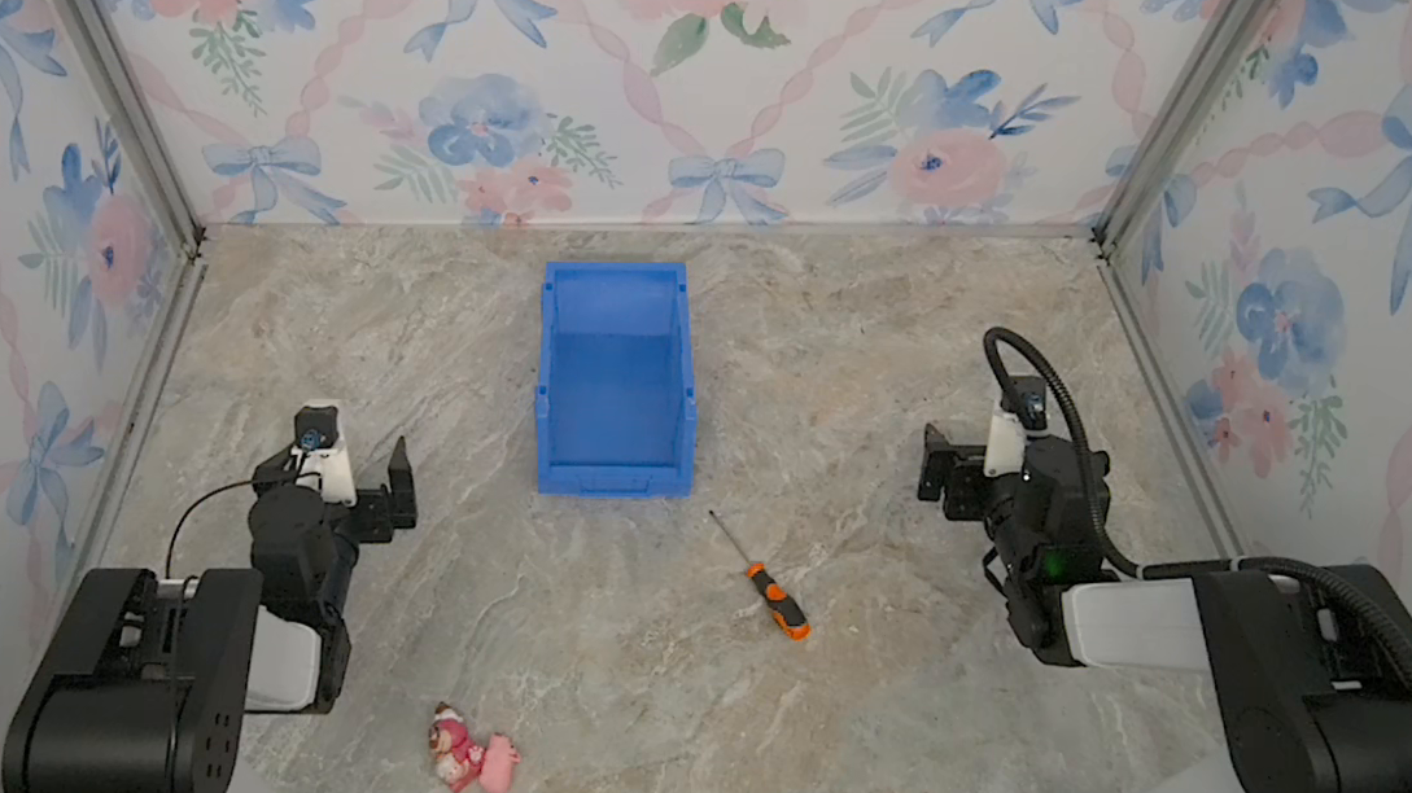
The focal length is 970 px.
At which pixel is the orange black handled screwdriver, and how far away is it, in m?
(769, 590), 0.916 m
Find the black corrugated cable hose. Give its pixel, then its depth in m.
(1389, 620), 0.494 m
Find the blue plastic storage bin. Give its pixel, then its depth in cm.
(615, 408), 108.6 cm
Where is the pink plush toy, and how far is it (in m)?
(464, 763), 0.799 m
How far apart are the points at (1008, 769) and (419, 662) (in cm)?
52.4
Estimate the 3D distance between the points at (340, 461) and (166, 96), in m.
0.550
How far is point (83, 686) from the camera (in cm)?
47.5
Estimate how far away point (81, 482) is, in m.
1.032
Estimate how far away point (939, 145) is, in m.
1.167
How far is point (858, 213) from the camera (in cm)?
124.5
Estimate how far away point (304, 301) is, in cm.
115.5
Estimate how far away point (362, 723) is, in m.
0.849
